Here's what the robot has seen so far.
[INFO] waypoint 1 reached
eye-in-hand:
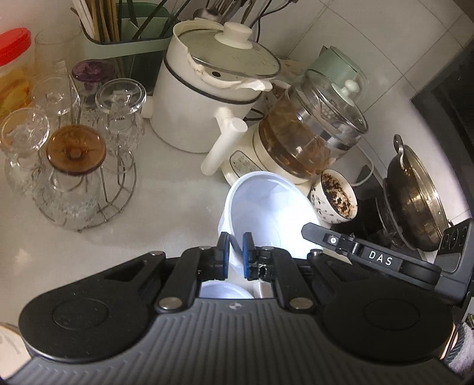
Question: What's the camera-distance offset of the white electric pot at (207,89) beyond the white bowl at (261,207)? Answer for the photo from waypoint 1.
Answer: 4.3 cm

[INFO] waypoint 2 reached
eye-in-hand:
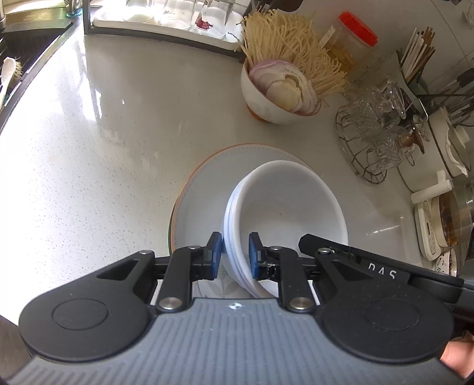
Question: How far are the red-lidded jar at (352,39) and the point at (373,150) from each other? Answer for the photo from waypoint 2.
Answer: 22.2 cm

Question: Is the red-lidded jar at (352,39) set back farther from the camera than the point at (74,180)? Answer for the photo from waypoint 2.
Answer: yes

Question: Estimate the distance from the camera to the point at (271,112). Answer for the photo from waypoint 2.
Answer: 25.1 cm

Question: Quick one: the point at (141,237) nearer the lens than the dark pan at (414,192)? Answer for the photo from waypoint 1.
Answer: yes

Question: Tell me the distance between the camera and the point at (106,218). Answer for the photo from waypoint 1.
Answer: 26.1 cm

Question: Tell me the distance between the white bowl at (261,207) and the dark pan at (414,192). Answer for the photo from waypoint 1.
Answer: 45.3 cm

